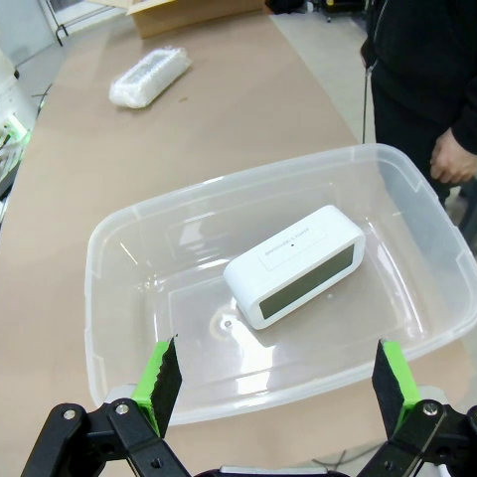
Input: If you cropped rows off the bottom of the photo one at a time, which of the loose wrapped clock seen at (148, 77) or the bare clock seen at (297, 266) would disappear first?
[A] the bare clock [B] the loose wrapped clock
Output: A
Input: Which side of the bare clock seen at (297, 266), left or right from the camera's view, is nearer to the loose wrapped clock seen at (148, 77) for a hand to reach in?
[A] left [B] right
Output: A
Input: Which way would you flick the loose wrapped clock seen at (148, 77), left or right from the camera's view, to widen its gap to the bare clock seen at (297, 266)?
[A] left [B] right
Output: A
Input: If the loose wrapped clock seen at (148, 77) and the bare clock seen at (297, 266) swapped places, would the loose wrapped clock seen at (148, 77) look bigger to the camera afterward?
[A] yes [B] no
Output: A
